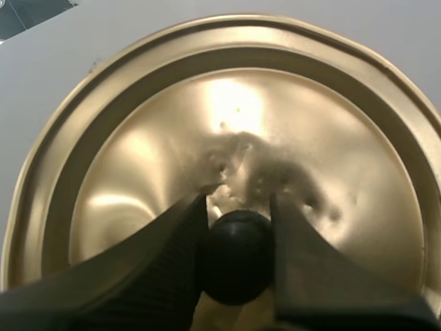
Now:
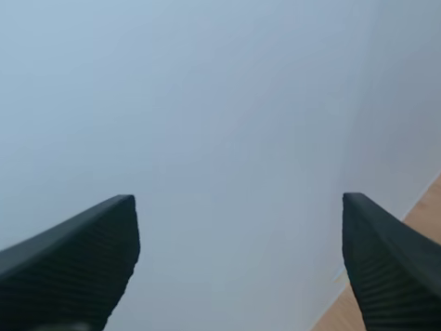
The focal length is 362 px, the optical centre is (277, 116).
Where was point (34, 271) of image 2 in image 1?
on the gripper
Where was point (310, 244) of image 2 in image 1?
out of view
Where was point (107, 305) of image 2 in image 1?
on the gripper
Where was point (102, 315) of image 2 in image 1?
on the gripper
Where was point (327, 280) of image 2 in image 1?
out of view
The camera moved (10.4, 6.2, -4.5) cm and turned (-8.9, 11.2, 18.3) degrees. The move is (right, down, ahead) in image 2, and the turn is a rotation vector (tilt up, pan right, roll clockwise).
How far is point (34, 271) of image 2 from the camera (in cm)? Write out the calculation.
Same point in image 1: it moves with the camera, so can't triangulate
Depth ≈ 7.1 cm
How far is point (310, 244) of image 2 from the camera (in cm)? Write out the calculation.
Same point in image 1: out of view, so can't triangulate
Depth ≈ 56.9 cm
